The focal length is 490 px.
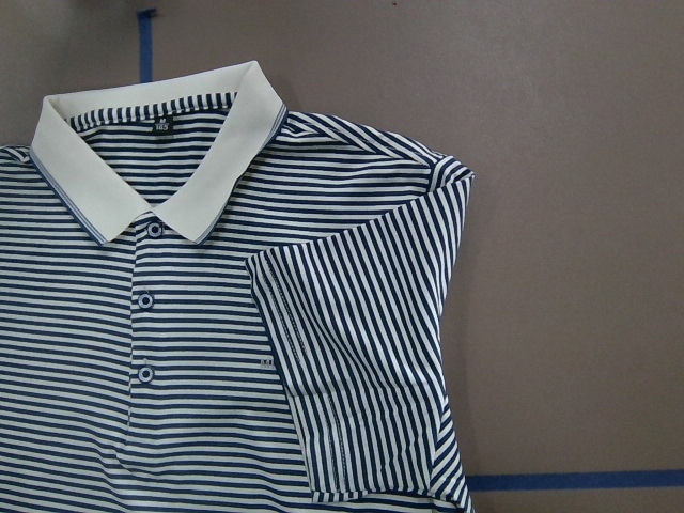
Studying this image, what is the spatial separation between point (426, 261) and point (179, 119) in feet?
0.667

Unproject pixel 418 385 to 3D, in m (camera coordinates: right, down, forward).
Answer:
(0.046, 0.080, 0.303)

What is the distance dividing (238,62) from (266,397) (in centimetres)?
23.7

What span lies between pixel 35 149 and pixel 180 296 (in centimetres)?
15.3

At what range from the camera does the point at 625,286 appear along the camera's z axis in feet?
1.013

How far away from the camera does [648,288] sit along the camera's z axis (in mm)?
307

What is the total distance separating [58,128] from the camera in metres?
0.353

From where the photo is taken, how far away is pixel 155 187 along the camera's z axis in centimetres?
35.6

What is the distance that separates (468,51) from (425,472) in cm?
27.6

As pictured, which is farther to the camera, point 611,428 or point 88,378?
point 88,378

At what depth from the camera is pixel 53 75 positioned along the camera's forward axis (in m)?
0.376

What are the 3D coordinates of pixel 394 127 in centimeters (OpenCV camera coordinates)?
(3.6, -8.8, 34.1)

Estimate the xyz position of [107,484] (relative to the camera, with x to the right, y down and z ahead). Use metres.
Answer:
(-0.158, 0.154, 0.330)

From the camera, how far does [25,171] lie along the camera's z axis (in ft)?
1.192

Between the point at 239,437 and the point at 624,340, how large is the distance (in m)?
0.252

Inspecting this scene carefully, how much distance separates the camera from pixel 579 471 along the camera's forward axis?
0.983 feet

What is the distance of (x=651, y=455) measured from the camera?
0.296m

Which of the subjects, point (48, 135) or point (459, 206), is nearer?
point (459, 206)

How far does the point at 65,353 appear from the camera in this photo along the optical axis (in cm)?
34.5

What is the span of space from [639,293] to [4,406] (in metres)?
0.430

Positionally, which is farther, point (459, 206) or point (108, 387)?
point (108, 387)
